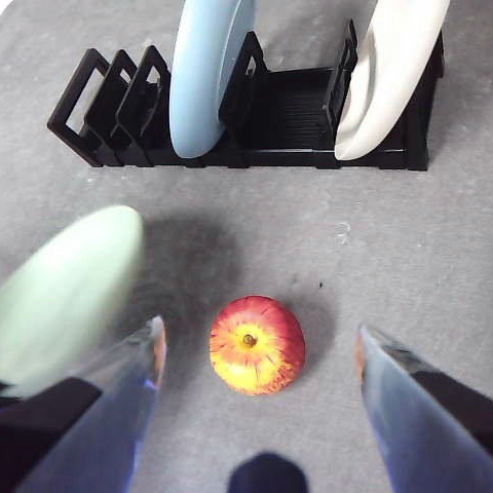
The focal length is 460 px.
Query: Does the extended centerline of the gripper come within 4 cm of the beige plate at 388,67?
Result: no
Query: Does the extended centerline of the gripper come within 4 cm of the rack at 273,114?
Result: yes
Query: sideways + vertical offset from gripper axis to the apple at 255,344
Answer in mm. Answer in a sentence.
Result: Aligning the claw with the apple at 255,344 in the end effector's frame takes 3 mm to the left and 112 mm down.
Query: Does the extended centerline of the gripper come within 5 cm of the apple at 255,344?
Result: no
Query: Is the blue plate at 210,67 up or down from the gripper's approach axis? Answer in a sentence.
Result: For pointing at the blue plate at 210,67, the required vertical shift in the gripper's frame is up.
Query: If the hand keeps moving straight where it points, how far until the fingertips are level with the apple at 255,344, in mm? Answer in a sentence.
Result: Along where the gripper points, the separation between its tips and the apple at 255,344 is 164 mm.
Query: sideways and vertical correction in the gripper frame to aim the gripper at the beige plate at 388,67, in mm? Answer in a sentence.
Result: The in-plane displacement from the gripper axis to the beige plate at 388,67 amounts to 78 mm to the right and 71 mm up.
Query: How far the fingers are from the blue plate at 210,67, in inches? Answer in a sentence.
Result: The blue plate at 210,67 is located 10.8 in from the end effector's fingertips.
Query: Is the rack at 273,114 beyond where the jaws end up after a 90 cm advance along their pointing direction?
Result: no
